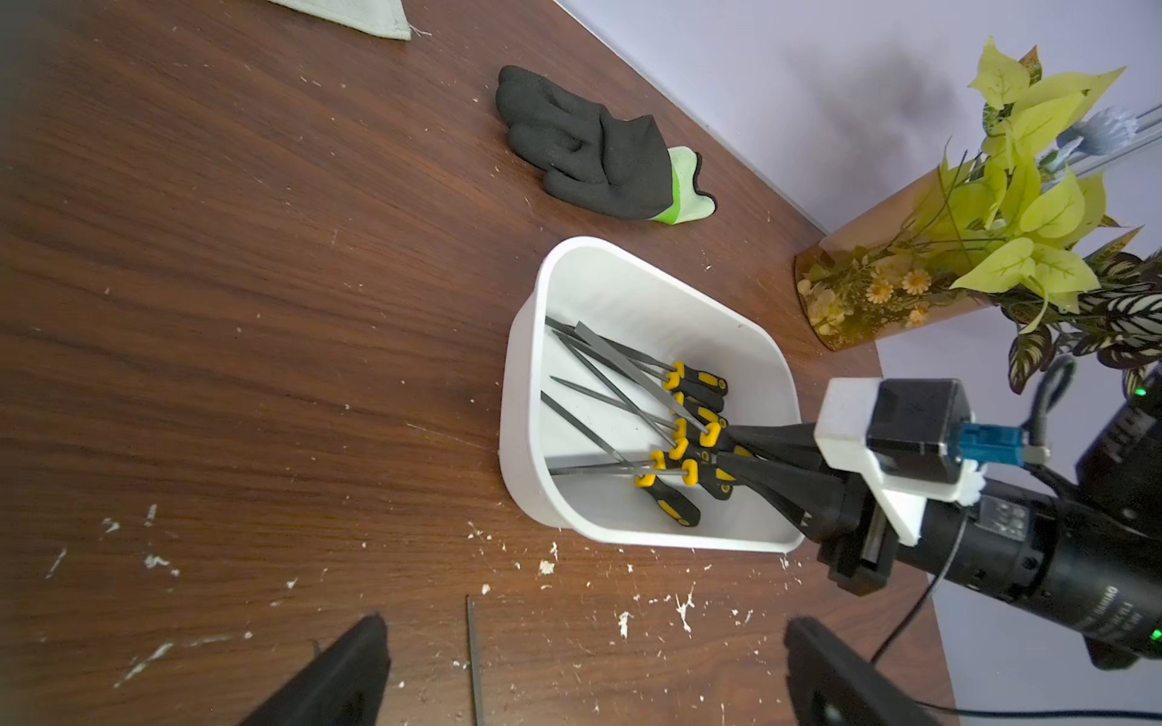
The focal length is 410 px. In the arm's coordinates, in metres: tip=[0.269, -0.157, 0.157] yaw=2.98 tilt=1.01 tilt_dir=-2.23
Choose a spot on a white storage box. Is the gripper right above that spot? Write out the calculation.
White storage box: pixel (599, 285)
Going straight down, the gripper lands at: (410, 593)
Offset right in the image: about 0.085 m
Offset up in the image: about 0.175 m
Image right, in the arm's axes = (cos(yaw), sin(yaw)) = (cos(2.98), sin(2.98)) = (-0.987, 0.161)
Image up, in the arm's axes = (-sin(yaw), cos(yaw)) = (-0.161, -0.987)
Move = offset right * image right + offset up * image up = 0.085 * (-0.987, 0.161) + 0.175 * (-0.161, -0.987) = (-0.112, -0.159) m
Goal = tip + move = (0.269, -0.157) + (-0.112, -0.159) = (0.157, -0.316) m
Length of the move = sqrt((-0.112)^2 + (-0.159)^2) = 0.194 m
Lined up (within 0.02 m)? 0.194 >= 0.02, so no
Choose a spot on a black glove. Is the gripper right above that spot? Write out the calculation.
Black glove: pixel (603, 157)
Going straight down, the gripper lands at: (410, 593)
Offset right in the image: about 0.105 m
Offset up in the image: about 0.315 m
Image right, in the arm's axes = (cos(yaw), sin(yaw)) = (cos(2.98), sin(2.98)) = (-0.987, 0.161)
Image up, in the arm's axes = (-sin(yaw), cos(yaw)) = (-0.161, -0.987)
Move = offset right * image right + offset up * image up = 0.105 * (-0.987, 0.161) + 0.315 * (-0.161, -0.987) = (-0.154, -0.294) m
Goal = tip + move = (0.269, -0.157) + (-0.154, -0.294) = (0.115, -0.451) m
Length of the move = sqrt((-0.154)^2 + (-0.294)^2) = 0.332 m
Lined up (within 0.02 m)? 0.332 >= 0.02, so no
